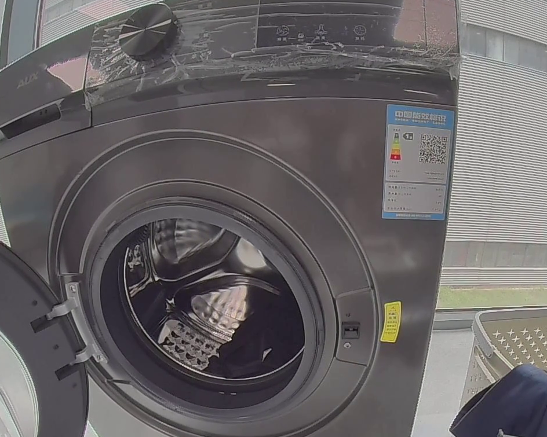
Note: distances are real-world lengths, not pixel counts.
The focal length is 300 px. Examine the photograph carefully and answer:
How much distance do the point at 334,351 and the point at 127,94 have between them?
365 mm

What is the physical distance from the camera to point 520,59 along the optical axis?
33.28 inches

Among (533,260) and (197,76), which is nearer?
(197,76)

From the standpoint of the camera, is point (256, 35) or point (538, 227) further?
point (538, 227)

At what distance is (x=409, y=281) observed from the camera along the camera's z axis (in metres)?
0.294

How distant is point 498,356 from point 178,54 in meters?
0.610

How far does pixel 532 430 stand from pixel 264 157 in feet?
1.731

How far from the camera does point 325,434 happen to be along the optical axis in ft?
1.189

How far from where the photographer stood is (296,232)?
0.317 meters

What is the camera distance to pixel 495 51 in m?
0.861

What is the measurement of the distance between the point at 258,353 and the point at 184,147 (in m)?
0.356

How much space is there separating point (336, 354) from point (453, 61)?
34.2 centimetres

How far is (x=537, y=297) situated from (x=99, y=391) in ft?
5.173

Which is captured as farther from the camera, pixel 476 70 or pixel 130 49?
pixel 476 70

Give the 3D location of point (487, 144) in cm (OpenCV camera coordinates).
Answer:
(74.4, -31.0, 92.6)

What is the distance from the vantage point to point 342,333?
0.328m

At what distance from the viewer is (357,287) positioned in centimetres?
31.2

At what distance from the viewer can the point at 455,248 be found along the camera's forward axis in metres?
1.016

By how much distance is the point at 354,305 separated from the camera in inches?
12.49

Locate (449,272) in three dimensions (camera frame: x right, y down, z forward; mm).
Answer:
(686, 193, 1038)

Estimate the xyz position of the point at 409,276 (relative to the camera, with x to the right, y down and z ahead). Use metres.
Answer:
(0.143, 0.058, 0.293)
